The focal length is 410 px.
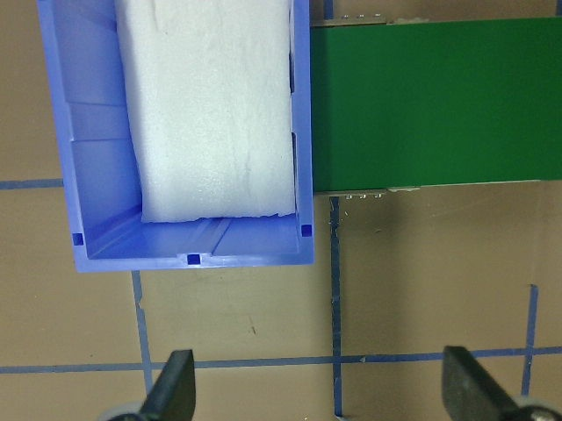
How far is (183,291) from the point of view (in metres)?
0.492

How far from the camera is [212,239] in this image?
381 mm

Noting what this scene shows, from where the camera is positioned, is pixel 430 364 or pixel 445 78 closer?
pixel 445 78

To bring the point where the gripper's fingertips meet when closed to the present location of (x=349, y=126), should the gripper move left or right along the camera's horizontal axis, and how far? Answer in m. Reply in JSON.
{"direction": "right", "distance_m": 0.050}

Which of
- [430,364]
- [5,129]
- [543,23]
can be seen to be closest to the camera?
[543,23]

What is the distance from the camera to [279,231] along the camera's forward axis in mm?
400

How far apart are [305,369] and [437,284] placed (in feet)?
0.639

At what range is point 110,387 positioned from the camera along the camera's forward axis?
52.1cm

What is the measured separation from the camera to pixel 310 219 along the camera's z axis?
332 millimetres

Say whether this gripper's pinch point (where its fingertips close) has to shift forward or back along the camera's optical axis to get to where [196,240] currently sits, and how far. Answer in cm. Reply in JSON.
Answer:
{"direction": "forward", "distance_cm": 22.1}

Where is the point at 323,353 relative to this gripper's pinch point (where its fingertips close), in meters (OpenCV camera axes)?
(0.038, 0.119, 0.348)

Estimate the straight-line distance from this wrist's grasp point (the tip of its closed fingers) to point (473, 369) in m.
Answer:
0.059

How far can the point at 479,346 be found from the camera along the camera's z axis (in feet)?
1.658

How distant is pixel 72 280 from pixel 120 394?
6.39 inches

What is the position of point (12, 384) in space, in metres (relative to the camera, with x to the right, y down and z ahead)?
(-0.348, 0.222, 0.521)

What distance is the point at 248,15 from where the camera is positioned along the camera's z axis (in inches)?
15.70

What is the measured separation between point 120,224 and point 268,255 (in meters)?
0.161

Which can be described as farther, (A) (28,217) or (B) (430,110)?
(A) (28,217)

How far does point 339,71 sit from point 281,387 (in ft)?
1.263

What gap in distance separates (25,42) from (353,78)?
0.350 meters

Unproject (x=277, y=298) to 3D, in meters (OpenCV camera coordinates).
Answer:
(-0.008, 0.105, 0.493)

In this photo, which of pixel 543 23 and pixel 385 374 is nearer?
pixel 543 23

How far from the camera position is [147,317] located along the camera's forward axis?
50.0 centimetres

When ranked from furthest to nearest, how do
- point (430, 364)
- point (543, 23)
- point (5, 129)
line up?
point (430, 364) > point (5, 129) > point (543, 23)

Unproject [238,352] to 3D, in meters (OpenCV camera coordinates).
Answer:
(-0.056, 0.175, 0.509)

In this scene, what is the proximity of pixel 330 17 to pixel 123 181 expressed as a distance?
27.3cm

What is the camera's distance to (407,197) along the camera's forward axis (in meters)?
0.466
